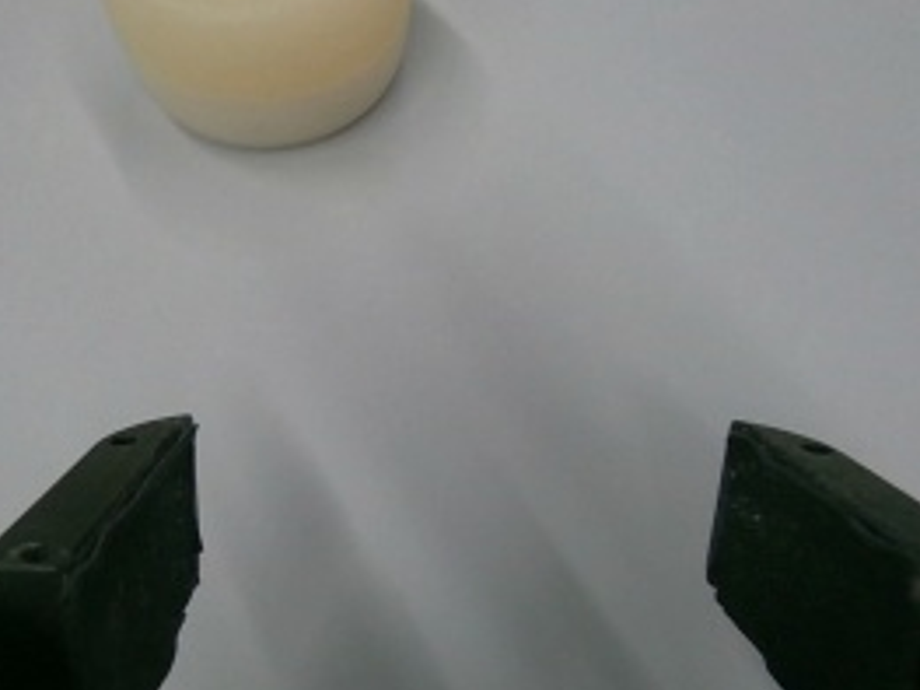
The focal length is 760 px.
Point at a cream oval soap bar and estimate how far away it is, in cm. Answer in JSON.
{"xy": [264, 61], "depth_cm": 14.7}
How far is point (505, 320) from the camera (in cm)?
14.9
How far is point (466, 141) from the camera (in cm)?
16.8
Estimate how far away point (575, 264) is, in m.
0.154
